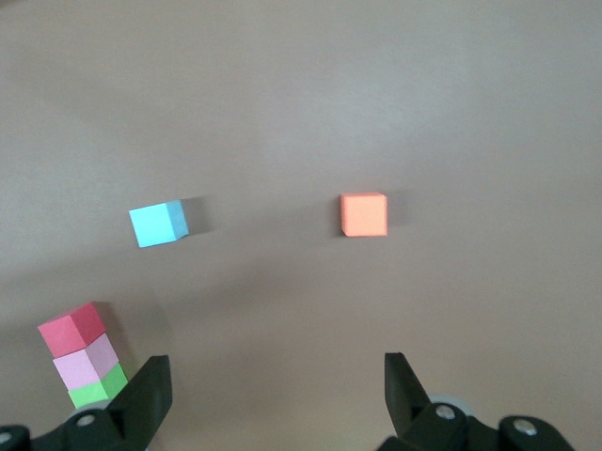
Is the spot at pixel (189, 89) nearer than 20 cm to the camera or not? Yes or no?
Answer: No
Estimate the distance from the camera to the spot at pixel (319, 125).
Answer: The spot at pixel (319, 125) has a depth from the camera of 57.2 cm.
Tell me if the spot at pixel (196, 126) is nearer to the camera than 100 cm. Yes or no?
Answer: Yes
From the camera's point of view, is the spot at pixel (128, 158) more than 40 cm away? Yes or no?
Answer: Yes
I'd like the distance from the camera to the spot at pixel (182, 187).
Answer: From the look of it, the spot at pixel (182, 187) is 59.5 cm from the camera.
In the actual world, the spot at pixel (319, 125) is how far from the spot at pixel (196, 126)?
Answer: In the real scene, the spot at pixel (319, 125) and the spot at pixel (196, 126) are separated by 19.6 cm, point to point.
